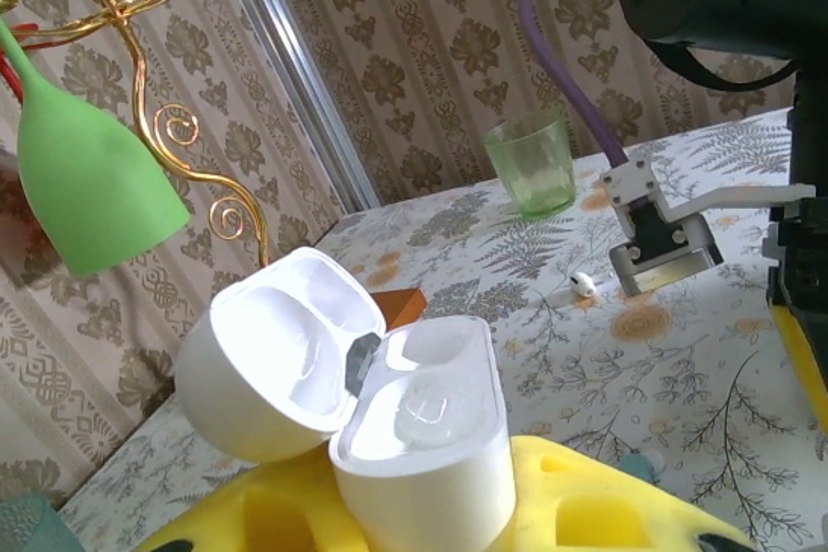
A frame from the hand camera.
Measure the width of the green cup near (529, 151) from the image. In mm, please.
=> 72 millimetres
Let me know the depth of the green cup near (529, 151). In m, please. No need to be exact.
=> 0.57 metres
